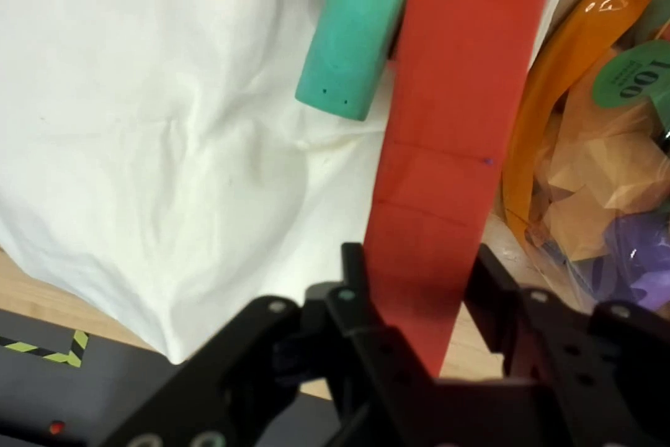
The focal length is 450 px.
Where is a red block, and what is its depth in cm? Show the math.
Pixel: (465, 69)
Edges: (380, 162), (495, 190)
Size in the image = √((495 − 380)² + (190 − 162)²) = 118 px
True size ≈ 3.7 cm
Distance = focal length × true size / size in the image = 450 × 3.7 / 118 = 14.1 cm
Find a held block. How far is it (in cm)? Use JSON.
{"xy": [424, 254], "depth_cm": 15.2}
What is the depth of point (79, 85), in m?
0.272
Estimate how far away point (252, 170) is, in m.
0.294
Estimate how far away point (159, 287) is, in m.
0.290
